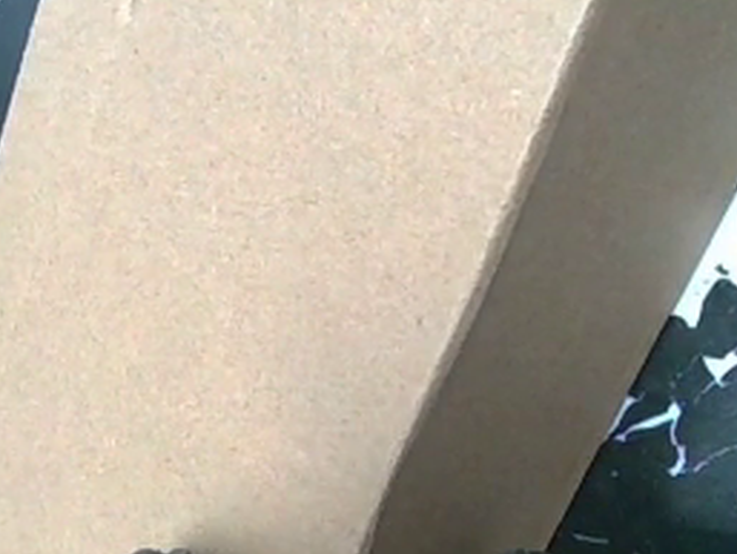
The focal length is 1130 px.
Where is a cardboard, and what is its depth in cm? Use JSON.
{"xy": [422, 33], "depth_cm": 12.8}
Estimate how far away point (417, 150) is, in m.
0.129
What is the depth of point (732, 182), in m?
0.154
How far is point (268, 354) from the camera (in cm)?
14.2
